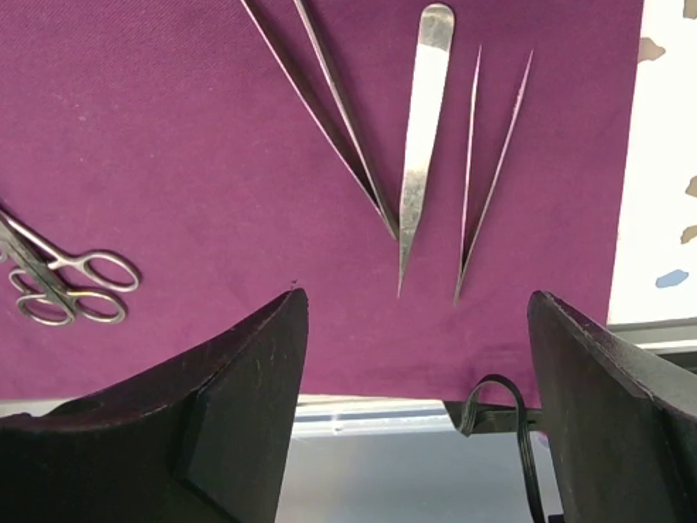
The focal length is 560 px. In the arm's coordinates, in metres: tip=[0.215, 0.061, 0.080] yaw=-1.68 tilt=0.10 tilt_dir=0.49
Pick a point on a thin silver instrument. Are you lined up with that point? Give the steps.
Thin silver instrument: at (437, 20)
Where the gripper would land: (429, 145)
Gap right in the image ≈ 0.002 m
Gap up in the image ≈ 0.045 m
Image right, in the arm's axes = (cos(yaw), sin(yaw)) = (cos(-1.68), sin(-1.68)) = (-0.109, -0.994)
Image up, in the arm's axes = (-sin(yaw), cos(yaw)) = (0.994, -0.109)
Move = gap right * image right + gap up * image up = 0.002 * (-0.109, -0.994) + 0.045 * (0.994, -0.109) = (0.045, -0.007) m
Target = tip + move = (0.215, 0.061) + (0.045, -0.007) = (0.260, 0.054) m
Distance to move = sqrt(0.045^2 + (-0.007)^2) = 0.046 m
Lined up (within 0.02 m)? 0.046 >= 0.02, so no
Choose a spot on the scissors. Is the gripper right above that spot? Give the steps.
Scissors: at (50, 301)
Where the gripper would land: (429, 145)
Gap right in the image ≈ -0.196 m
Gap up in the image ≈ -0.111 m
Image right, in the arm's axes = (cos(yaw), sin(yaw)) = (cos(-1.68), sin(-1.68)) = (-0.109, -0.994)
Image up, in the arm's axes = (-sin(yaw), cos(yaw)) = (0.994, -0.109)
Move = gap right * image right + gap up * image up = -0.196 * (-0.109, -0.994) + (-0.111) * (0.994, -0.109) = (-0.089, 0.207) m
Target = tip + move = (0.215, 0.061) + (-0.089, 0.207) = (0.126, 0.268) m
Distance to move = sqrt((-0.089)^2 + 0.207^2) = 0.225 m
Lined up (within 0.02 m)? 0.225 >= 0.02, so no
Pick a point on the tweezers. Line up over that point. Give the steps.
Tweezers: at (352, 155)
Where the gripper would land: (429, 145)
Gap right in the image ≈ -0.028 m
Gap up in the image ≈ -0.007 m
Image right, in the arm's axes = (cos(yaw), sin(yaw)) = (cos(-1.68), sin(-1.68)) = (-0.109, -0.994)
Image up, in the arm's axes = (-sin(yaw), cos(yaw)) = (0.994, -0.109)
Move = gap right * image right + gap up * image up = -0.028 * (-0.109, -0.994) + (-0.007) * (0.994, -0.109) = (-0.004, 0.029) m
Target = tip + move = (0.215, 0.061) + (-0.004, 0.029) = (0.211, 0.090) m
Distance to move = sqrt((-0.004)^2 + 0.029^2) = 0.029 m
Lined up to begin with (within 0.02 m)? 0.029 >= 0.02, so no
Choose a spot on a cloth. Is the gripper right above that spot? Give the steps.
Cloth: at (135, 126)
Where the gripper would land: (429, 145)
Gap right in the image ≈ -0.107 m
Gap up in the image ≈ 0.002 m
Image right, in the arm's axes = (cos(yaw), sin(yaw)) = (cos(-1.68), sin(-1.68)) = (-0.109, -0.994)
Image up, in the arm's axes = (-sin(yaw), cos(yaw)) = (0.994, -0.109)
Move = gap right * image right + gap up * image up = -0.107 * (-0.109, -0.994) + 0.002 * (0.994, -0.109) = (0.014, 0.106) m
Target = tip + move = (0.215, 0.061) + (0.014, 0.106) = (0.229, 0.167) m
Distance to move = sqrt(0.014^2 + 0.106^2) = 0.107 m
Lined up (within 0.02 m)? 0.107 >= 0.02, so no
